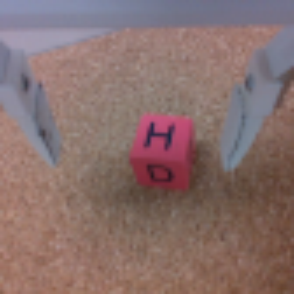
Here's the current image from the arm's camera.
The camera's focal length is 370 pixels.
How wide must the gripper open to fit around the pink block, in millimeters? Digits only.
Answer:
37
